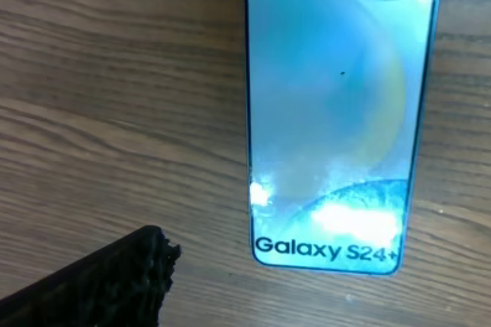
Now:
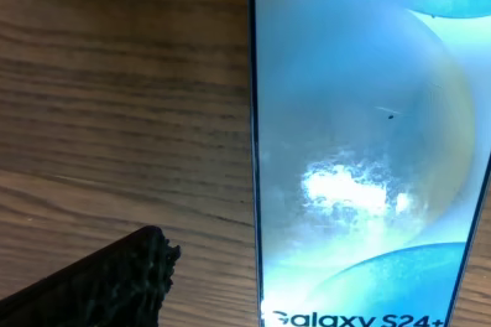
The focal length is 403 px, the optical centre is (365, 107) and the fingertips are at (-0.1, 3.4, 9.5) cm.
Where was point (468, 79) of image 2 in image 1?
[395, 45]
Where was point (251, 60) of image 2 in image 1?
[245, 34]
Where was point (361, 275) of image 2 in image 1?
[328, 206]
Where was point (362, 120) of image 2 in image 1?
[322, 77]
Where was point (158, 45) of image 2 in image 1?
[185, 22]
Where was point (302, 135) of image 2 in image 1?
[281, 90]
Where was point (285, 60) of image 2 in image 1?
[267, 30]
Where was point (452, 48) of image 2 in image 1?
[381, 21]
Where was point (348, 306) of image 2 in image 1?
[319, 235]
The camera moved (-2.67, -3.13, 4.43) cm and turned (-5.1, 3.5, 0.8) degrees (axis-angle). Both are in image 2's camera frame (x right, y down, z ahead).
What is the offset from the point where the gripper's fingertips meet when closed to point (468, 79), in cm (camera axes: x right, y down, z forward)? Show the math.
Same point in image 1: (395, 45)
Lens distortion: small
Without the rotation = (395, 45) rotated by (5.1, -3.5, -0.8) degrees = (369, 8)
Shift in x = 369 - 468 = -99 px
Pixels from centre = 369 - 365 = 4 px
Depth = (focal length * move right - pixels from centre * move ahead) / shift = (403 * (-2.67) - 4 * 4.43) / (-99) = (-1076.01 - 17.72) / (-99) = -1093.73 / (-99) = 11.0 cm
Right of the camera = (x - centre x) * depth / focal length = (468 - 365) * 11.0 / 403 = 2.8 cm
Down from the camera = (y - centre y) * depth / focal length = (79 - 107) * 11.0 / 403 = -0.8 cm
From the fingertips = (right, down, depth) - fingertips = (2.8, -0.8, 11.0) - (-0.1, 3.4, 9.5) = (2.9, -4.2, 1.5) cm
Between the fingers? no
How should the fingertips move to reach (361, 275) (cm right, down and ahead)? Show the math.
Same point in image 1: (328, 206)
Lens distortion: small
Without the rotation = (328, 206) rotated by (5.1, -3.5, -0.8) degrees = (305, 170)
Shift in y = 170 - 275 = -105 px
Pixels from centre = 170 - 107 = 63 px
Depth = (focal length * move down - pixels from centre * move ahead) / shift = (403 * (-3.13) - 63 * 4.43) / (-105) = (-1261.39 - 279.09) / (-105) = -1540.48 / (-105) = 14.7 cm
Right of the camera = (x - centre x) * depth / focal length = (361 - 365) * 14.7 / 403 = -0.1 cm
Down from the camera = (y - centre y) * depth / focal length = (275 - 107) * 14.7 / 403 = 6.1 cm
From the fingertips = (right, down, depth) - fingertips = (-0.1, 6.1, 14.7) - (-0.1, 3.4, 9.5) = (0.0, 2.7, 5.2) cm
Between the fingers? no
